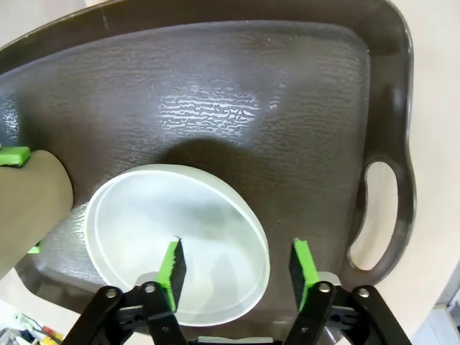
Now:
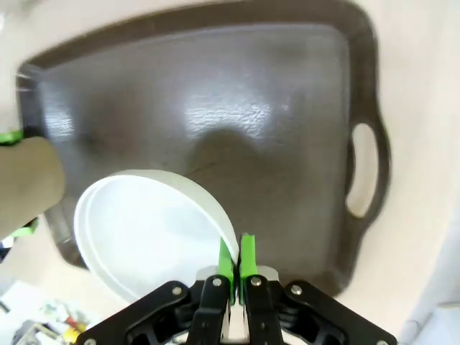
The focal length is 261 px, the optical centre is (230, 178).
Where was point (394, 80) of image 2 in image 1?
[423, 105]
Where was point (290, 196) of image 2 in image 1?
[282, 244]
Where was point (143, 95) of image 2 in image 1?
[96, 112]
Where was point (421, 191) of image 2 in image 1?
[434, 235]
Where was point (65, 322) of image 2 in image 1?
[41, 331]
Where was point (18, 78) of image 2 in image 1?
out of view
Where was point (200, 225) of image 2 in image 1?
hidden
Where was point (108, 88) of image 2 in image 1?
[57, 100]
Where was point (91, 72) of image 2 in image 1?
[38, 79]
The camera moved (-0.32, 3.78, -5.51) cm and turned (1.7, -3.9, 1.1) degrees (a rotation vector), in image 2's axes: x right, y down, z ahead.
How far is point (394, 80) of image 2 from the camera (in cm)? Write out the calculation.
In image 1: (423, 105)
Lens distortion: too large to triangulate
Estimated depth ~ 18.6 cm
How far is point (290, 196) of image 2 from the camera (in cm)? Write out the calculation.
In image 1: (282, 244)
Lens distortion: small
Without the rotation = (282, 244) rotated by (-1.7, 3.9, -1.1) degrees = (303, 252)
Disparity in y = 252 - 196 = 56 px
Pixels from centre = 252 - 178 = 74 px
Depth = (focal length * move down - pixels from centre * move ahead) / disparity = (261 * 3.78 - 74 * (-5.51)) / 56 = (986.58 - (-407.74)) / 56 = 1394.32 / 56 = 24.9 cm
